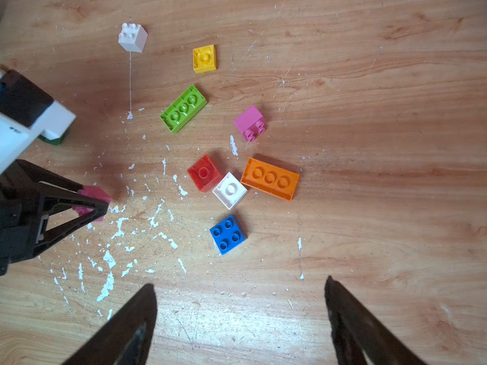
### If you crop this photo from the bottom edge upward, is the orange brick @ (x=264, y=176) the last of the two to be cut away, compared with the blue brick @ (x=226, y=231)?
yes

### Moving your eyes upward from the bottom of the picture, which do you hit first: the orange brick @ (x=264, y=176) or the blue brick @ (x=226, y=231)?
the blue brick

